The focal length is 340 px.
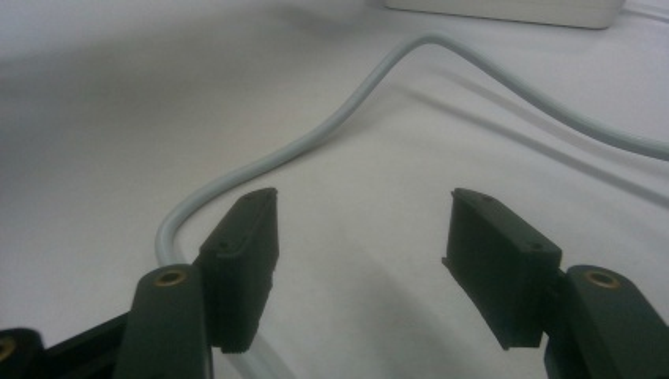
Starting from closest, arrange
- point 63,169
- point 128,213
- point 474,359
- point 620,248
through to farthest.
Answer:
point 474,359 → point 620,248 → point 128,213 → point 63,169

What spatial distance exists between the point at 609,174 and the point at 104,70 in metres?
0.33

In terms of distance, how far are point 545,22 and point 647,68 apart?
8.6cm

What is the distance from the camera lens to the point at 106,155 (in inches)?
7.88

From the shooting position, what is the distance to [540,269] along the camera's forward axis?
69mm

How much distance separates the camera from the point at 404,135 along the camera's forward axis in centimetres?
19.7

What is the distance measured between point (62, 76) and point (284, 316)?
257mm

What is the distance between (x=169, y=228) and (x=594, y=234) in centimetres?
19.5

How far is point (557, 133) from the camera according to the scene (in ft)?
0.63

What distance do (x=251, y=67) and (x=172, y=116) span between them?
0.212 feet

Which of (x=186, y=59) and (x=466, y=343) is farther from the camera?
(x=186, y=59)

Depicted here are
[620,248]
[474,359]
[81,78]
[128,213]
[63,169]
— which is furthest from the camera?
[81,78]

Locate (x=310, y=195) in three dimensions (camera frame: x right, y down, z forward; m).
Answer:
(-0.012, 0.003, 0.175)

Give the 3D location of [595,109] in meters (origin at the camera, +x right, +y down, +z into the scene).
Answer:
(0.158, -0.048, 0.205)

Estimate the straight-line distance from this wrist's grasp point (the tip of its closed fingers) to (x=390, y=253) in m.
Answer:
0.05

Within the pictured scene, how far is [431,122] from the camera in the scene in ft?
0.66

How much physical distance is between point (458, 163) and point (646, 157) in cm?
9.8

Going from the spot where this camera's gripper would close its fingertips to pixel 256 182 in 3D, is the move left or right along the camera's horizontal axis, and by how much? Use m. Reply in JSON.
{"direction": "left", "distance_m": 0.050}

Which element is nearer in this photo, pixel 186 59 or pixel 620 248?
pixel 620 248

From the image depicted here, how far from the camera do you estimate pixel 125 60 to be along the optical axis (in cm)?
26.3

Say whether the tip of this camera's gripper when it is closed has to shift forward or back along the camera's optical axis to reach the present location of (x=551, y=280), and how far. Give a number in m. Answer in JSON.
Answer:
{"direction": "back", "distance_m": 0.043}

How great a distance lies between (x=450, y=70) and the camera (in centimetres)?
23.1

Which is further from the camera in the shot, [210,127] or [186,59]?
[186,59]

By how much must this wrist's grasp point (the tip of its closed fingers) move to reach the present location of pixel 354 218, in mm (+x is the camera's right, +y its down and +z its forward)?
(1, 8, 52)

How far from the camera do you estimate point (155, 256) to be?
15.7 centimetres

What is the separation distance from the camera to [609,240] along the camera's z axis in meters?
0.15

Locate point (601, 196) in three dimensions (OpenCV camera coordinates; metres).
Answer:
(0.130, 0.004, 0.165)
